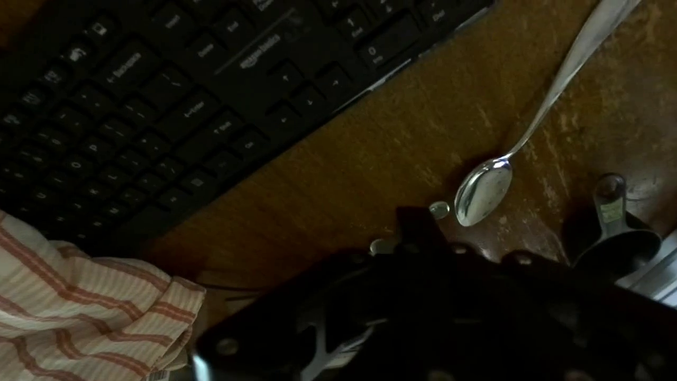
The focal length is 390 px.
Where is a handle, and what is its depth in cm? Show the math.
Location: (610, 188)
Opposite edges: (608, 173), (613, 236)
Span in pixels = sqrt((613 - 608)^2 + (236 - 173)^2) = 63 px
Real span ≈ 5.4 cm
Depth = focal length * real span / span in pixels = 390 * 5.4 / 63 = 33.4 cm
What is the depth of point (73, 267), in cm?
26.4
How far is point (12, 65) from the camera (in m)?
0.187
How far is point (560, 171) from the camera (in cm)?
32.6
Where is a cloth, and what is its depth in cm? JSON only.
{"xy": [97, 313], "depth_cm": 28.7}
